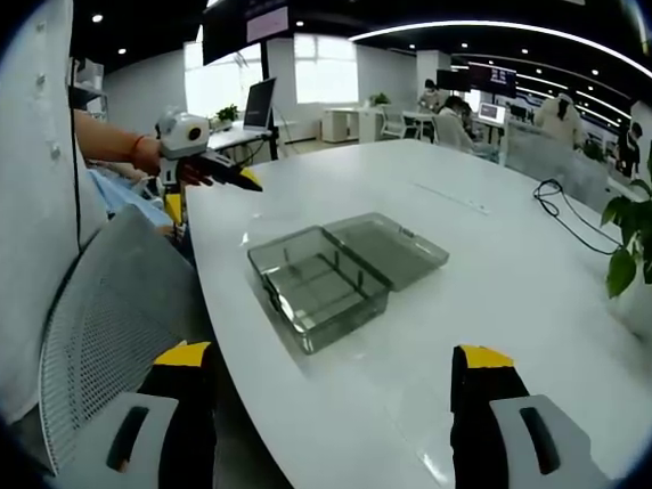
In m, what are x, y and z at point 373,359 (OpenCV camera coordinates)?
(0.048, 0.119, 0.226)

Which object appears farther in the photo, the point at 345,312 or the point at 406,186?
the point at 406,186

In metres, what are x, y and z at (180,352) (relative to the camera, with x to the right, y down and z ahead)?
(-0.069, 0.051, 0.090)

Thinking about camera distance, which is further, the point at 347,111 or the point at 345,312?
the point at 347,111

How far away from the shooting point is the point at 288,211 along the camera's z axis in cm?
51.7

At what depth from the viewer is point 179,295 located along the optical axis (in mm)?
292

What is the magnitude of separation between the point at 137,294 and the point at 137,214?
12.5cm

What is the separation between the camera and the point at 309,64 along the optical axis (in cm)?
423.1

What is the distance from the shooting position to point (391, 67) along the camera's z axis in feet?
16.230

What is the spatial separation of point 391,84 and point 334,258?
6.626 m

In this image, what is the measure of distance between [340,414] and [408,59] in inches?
294.12

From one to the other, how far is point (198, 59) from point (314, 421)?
548.3 centimetres

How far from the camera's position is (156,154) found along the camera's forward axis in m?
0.303

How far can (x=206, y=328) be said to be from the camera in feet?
0.950

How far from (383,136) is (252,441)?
4081 millimetres

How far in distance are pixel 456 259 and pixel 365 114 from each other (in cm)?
402.6

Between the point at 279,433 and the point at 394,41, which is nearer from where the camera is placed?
the point at 279,433

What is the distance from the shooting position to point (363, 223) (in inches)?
15.81

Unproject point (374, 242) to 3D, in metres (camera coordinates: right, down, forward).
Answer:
(0.073, -0.003, 0.359)

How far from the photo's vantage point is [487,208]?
1.632ft

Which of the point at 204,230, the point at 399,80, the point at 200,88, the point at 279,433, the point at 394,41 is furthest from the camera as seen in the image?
the point at 399,80

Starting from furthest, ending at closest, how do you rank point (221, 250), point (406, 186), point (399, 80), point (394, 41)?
point (399, 80), point (394, 41), point (406, 186), point (221, 250)

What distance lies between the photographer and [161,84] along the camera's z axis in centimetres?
310.4
